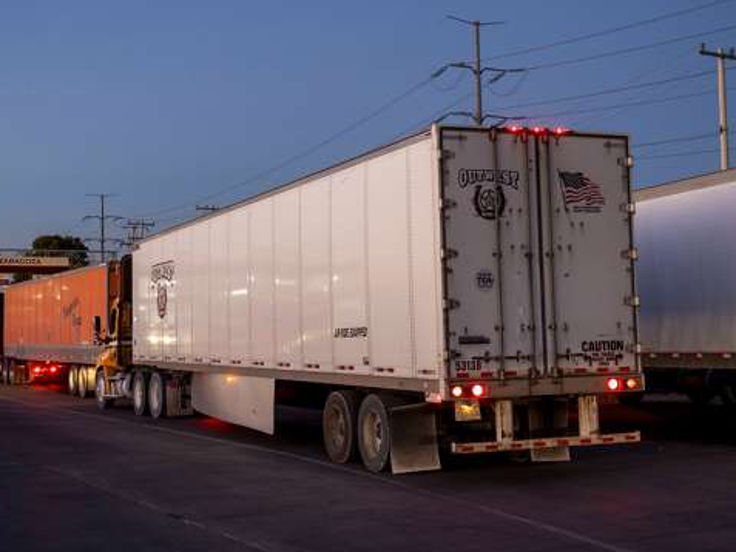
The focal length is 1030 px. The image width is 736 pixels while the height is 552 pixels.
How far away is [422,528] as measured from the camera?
365 inches

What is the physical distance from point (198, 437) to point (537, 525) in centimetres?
954

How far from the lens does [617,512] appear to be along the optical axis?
32.9 feet

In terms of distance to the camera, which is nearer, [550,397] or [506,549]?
[506,549]

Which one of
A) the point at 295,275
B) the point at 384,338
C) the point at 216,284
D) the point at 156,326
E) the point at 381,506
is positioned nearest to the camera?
the point at 381,506

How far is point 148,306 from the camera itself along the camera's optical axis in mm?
22231

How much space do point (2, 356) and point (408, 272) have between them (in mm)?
31448

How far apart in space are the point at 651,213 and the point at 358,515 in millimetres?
9347

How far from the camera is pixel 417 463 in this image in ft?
41.6

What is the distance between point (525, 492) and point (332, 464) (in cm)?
329

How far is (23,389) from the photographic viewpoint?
3519cm

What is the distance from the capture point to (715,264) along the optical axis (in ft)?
52.3

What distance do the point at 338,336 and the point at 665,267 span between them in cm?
617

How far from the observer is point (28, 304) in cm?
3548

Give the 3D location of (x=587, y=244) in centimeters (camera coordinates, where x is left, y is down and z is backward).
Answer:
(-261, -38, -1241)

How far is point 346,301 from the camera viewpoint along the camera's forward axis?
13508mm

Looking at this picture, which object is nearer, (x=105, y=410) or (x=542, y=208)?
(x=542, y=208)

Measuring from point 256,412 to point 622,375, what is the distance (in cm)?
672

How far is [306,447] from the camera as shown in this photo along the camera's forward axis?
16.2 m

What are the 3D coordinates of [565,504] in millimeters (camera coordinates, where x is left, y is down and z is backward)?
(-1993, 2316, -10507)

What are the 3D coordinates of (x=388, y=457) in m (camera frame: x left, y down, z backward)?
(-0.25, 2.24, -12.74)

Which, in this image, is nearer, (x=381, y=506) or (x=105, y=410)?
(x=381, y=506)

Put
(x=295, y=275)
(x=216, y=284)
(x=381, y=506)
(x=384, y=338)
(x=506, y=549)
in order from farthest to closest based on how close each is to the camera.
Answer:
1. (x=216, y=284)
2. (x=295, y=275)
3. (x=384, y=338)
4. (x=381, y=506)
5. (x=506, y=549)
